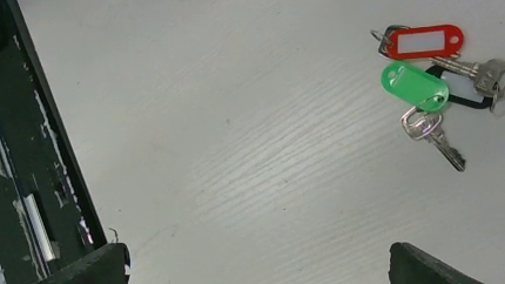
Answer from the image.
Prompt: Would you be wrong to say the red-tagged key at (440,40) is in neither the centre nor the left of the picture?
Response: No

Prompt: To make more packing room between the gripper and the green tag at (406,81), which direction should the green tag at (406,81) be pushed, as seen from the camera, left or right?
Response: Right

